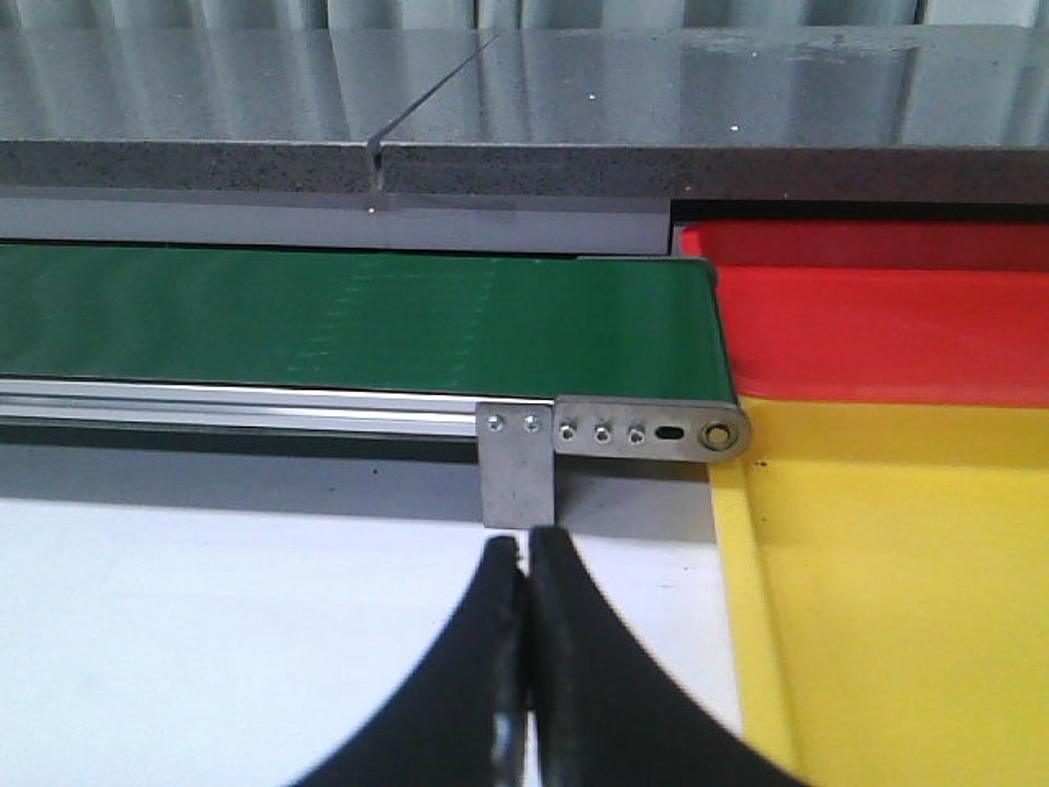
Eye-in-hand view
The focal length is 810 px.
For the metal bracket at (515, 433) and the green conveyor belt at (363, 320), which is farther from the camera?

green conveyor belt

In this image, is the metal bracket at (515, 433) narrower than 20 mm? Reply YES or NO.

NO.

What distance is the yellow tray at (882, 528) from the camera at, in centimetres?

36.1

